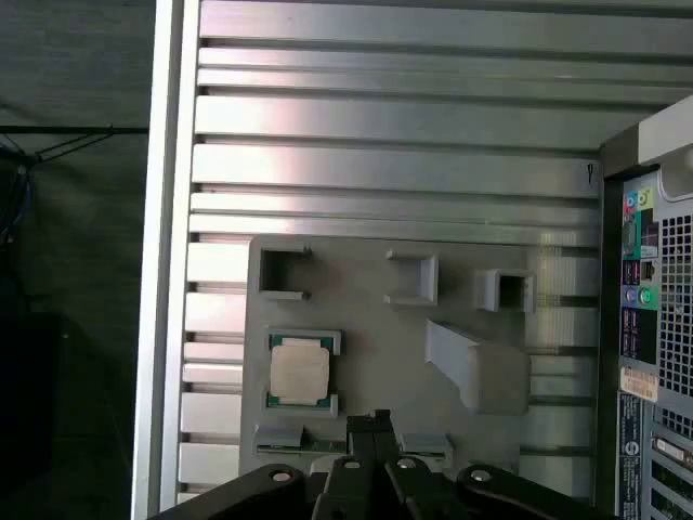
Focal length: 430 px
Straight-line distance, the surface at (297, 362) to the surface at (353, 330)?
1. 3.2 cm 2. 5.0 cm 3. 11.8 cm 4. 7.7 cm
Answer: 2
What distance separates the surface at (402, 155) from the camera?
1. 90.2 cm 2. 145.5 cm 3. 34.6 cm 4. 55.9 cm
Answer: 3
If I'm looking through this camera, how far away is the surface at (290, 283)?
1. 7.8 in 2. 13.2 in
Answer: 2
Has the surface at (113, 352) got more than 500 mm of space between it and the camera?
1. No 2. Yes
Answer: 2
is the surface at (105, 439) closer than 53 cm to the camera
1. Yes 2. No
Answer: 2
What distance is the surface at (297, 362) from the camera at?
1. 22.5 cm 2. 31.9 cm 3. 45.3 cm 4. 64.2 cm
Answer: 2
